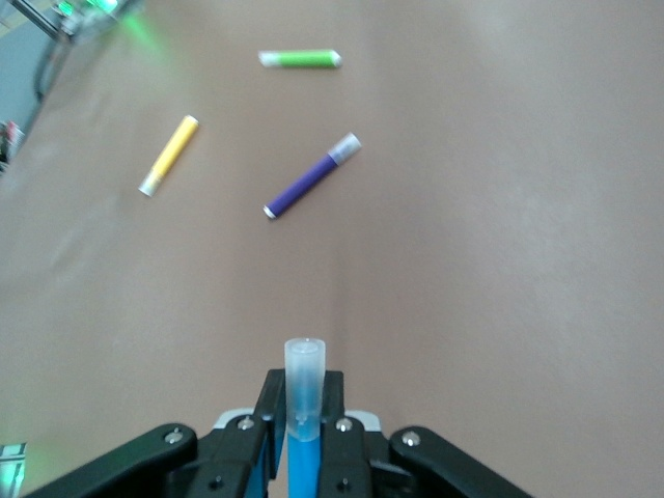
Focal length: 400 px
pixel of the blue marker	(305, 436)
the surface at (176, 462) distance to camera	10.4 centimeters
